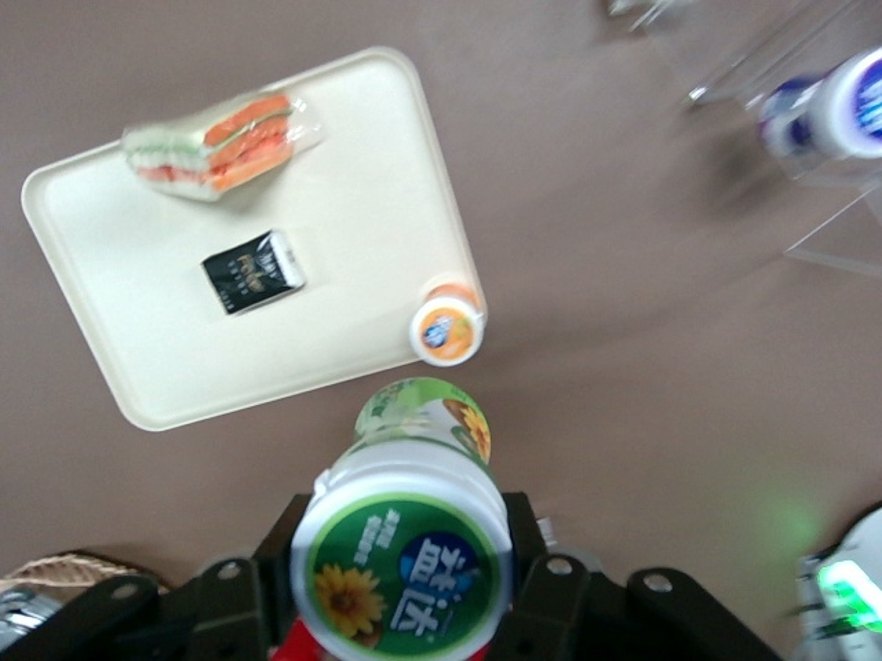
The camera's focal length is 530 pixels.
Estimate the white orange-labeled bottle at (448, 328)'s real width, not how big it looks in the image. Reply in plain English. Width-wise, the white orange-labeled bottle at (448, 328) comes in at 0.06 meters.
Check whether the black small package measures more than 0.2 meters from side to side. no
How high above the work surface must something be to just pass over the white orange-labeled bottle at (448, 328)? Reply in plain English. The top of the white orange-labeled bottle at (448, 328) is 0.08 meters above the work surface.
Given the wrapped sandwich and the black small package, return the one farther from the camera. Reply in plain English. Comparing the wrapped sandwich with the black small package, the object at greater depth is the black small package.
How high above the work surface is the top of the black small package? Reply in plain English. The top of the black small package is 0.03 meters above the work surface.
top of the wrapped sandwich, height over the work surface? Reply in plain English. Measured up from the work surface, the highest point of the wrapped sandwich is at 0.10 meters.
